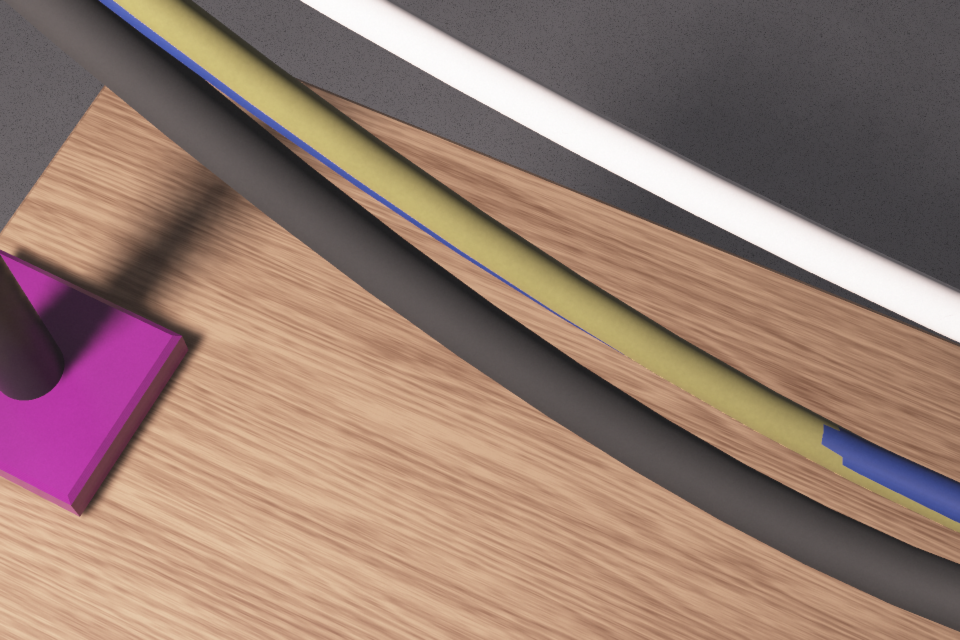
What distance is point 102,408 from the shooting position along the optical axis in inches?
18.85

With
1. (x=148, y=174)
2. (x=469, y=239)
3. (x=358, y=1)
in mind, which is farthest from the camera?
(x=148, y=174)

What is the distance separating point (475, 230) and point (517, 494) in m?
0.242

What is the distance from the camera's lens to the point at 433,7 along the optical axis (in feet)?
5.292

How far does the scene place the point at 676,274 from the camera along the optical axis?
20.21 inches

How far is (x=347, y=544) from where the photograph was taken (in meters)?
0.473

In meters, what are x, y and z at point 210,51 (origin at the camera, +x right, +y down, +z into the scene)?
(-0.042, -0.042, 0.237)

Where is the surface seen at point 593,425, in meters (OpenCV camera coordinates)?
(0.022, 0.020, 0.286)

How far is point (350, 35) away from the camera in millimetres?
1599

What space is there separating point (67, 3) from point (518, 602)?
0.884ft

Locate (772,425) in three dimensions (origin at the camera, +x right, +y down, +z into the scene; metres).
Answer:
(0.049, 0.018, 0.253)

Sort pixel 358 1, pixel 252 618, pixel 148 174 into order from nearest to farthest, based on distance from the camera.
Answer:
1. pixel 358 1
2. pixel 252 618
3. pixel 148 174

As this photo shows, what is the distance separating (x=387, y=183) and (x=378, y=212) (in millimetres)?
282

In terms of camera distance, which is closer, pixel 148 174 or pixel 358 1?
pixel 358 1

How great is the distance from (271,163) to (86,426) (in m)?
0.236

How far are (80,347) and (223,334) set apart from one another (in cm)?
4.7

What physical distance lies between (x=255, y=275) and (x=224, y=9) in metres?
1.162

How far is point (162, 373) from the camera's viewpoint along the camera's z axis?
1.607 ft

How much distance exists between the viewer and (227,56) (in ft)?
0.779

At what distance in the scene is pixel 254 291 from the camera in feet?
1.683

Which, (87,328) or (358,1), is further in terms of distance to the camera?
(87,328)

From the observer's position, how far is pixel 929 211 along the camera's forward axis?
149.4 cm

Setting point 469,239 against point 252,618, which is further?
point 252,618
